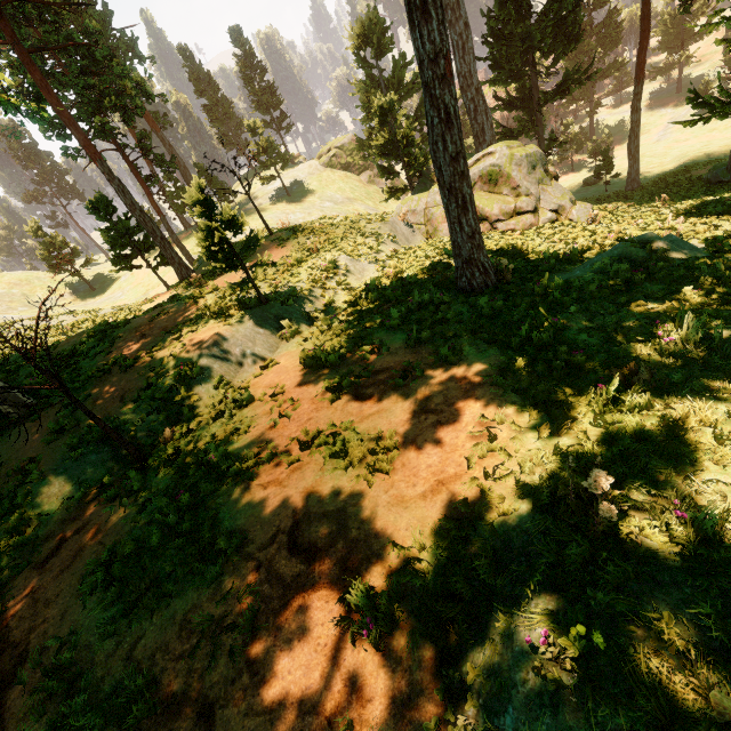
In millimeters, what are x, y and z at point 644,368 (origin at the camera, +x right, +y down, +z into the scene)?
(3665, 37, 4797)

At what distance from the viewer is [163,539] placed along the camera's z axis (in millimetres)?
5582

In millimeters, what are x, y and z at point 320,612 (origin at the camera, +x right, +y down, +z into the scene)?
(-483, 2645, 3910)

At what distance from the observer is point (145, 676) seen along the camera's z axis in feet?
12.8

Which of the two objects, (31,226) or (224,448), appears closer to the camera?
(224,448)

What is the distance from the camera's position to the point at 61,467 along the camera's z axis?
7609 millimetres

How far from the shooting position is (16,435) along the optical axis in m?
8.88

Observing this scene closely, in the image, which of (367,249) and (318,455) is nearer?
(318,455)

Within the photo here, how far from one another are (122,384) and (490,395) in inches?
360

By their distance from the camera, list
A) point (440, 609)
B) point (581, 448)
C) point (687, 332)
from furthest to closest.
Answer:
point (687, 332) > point (581, 448) > point (440, 609)

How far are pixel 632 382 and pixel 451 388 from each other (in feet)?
8.13

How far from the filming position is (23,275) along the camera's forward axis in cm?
4472

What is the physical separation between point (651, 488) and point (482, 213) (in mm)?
16311

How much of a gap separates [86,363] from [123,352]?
1.22 meters

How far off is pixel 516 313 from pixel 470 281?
6.79ft

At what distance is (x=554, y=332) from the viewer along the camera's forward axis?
650 centimetres

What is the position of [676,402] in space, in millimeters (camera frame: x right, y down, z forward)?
(3692, 440, 4336)

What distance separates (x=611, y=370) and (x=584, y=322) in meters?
1.62

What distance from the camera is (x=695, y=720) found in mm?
1906

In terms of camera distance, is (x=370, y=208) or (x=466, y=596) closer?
(x=466, y=596)

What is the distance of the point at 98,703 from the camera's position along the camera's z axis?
3.92 m

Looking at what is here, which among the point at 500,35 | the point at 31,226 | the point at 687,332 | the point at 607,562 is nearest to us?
the point at 607,562

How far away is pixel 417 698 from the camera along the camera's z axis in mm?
2992
